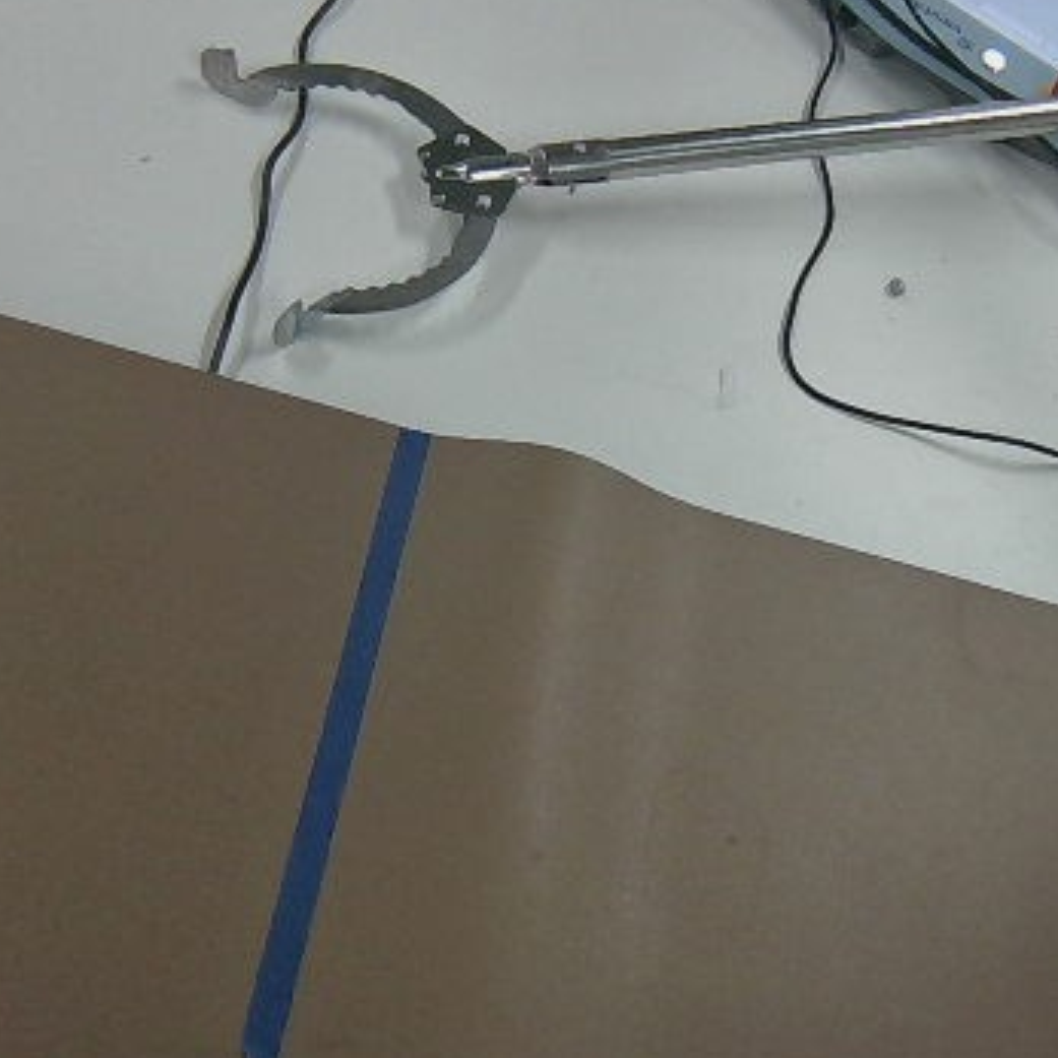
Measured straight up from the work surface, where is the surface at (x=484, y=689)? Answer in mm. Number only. 0
